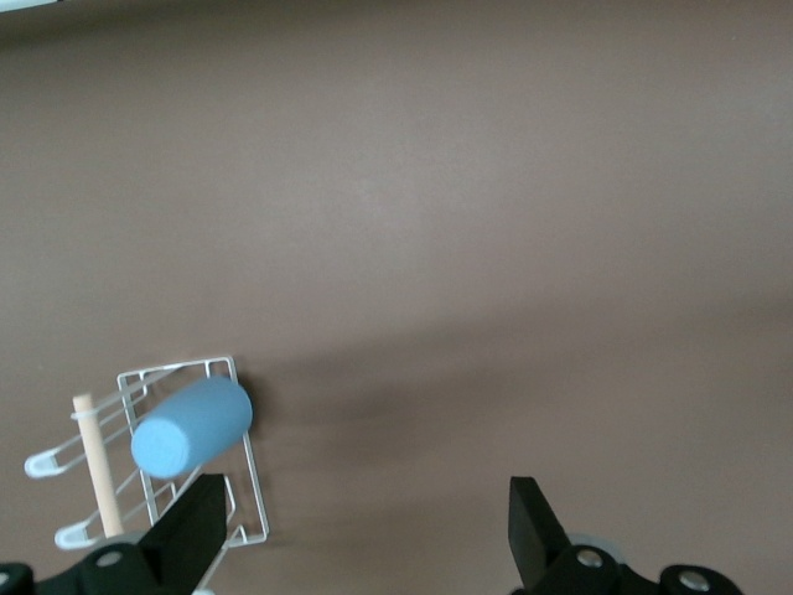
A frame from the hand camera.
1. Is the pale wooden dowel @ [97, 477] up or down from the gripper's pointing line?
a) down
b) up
a) down
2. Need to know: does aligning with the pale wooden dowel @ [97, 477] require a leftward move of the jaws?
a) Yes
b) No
a) Yes
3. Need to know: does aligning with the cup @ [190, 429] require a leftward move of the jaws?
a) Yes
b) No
a) Yes
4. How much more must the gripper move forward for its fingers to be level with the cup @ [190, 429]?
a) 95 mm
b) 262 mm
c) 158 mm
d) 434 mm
b) 262 mm
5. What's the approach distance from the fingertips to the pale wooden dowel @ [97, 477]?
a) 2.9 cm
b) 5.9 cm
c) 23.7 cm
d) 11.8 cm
c) 23.7 cm
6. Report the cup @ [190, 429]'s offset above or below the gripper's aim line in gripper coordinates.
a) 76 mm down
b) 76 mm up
a) 76 mm down
